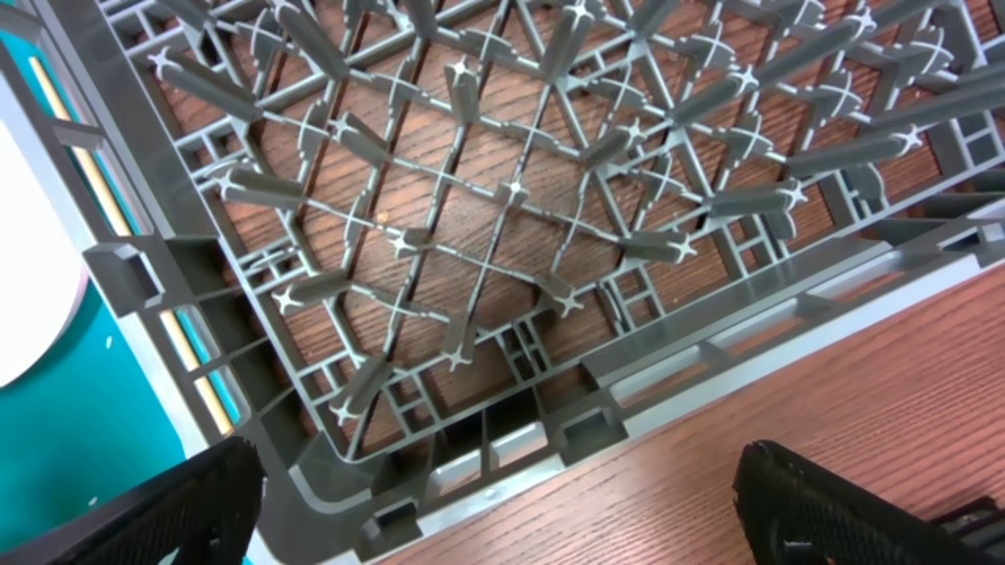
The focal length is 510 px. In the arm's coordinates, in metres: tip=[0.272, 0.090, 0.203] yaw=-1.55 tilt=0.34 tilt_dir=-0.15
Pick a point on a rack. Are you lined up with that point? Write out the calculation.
Rack: pixel (470, 236)
Going straight down, the gripper lands at: (478, 306)
Error right in the picture ≈ -0.005 m
Error up in the picture ≈ 0.041 m
Picture right, in the arm's axes = (cos(yaw), sin(yaw)) = (cos(-1.55), sin(-1.55)) = (0.021, -1.000)
Picture up, in the arm's axes = (-sin(yaw), cos(yaw)) = (1.000, 0.021)
Move = error right · picture right + error up · picture up = -0.005 · (0.021, -1.000) + 0.041 · (1.000, 0.021) = (0.041, 0.006) m
Goal = tip + move = (0.272, 0.090) + (0.041, 0.006) = (0.313, 0.096) m
Distance to move = √(0.041² + 0.006²) = 0.041 m
Lined up (within 0.02 m)? 0.041 ≥ 0.02, so no
